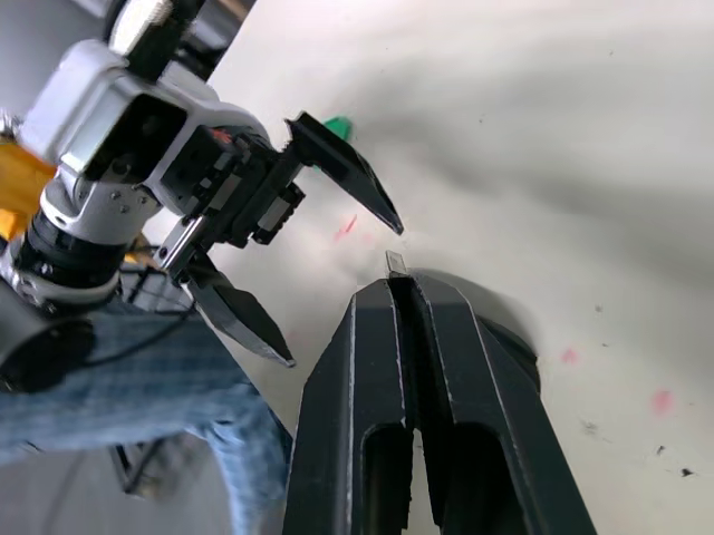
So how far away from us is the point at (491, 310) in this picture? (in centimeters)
That's 21.0 cm.
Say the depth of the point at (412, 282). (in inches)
Looks like 3.5 in.
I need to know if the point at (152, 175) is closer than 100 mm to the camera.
No
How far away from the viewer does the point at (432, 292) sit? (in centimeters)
Roughly 8.1 cm.
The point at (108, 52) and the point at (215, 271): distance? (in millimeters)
The distance is about 96 mm.
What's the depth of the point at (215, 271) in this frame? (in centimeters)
Close to 20.5 cm.
